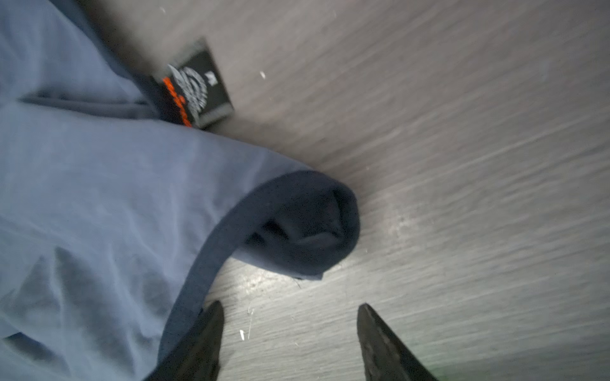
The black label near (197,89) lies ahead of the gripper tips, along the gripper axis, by 8 cm.
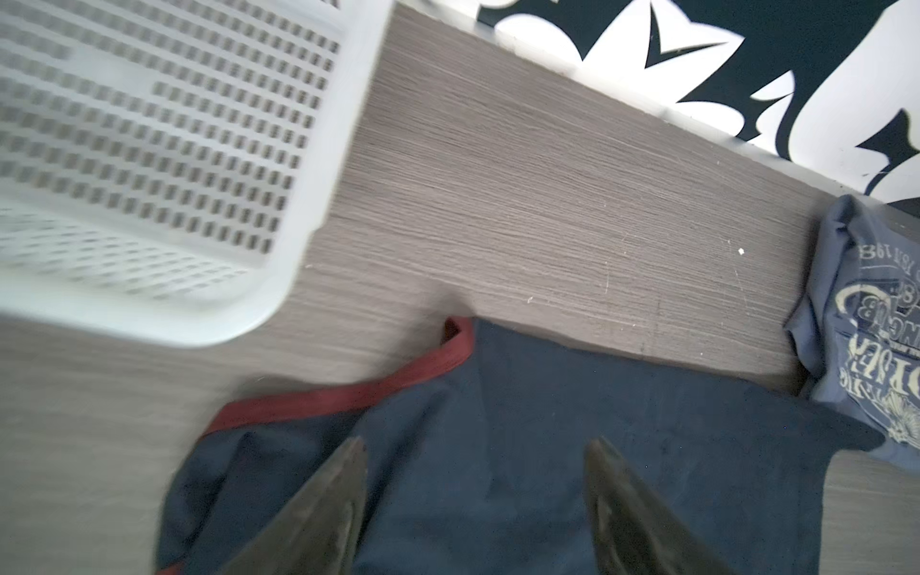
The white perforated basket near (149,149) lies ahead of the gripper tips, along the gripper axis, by 18 cm.
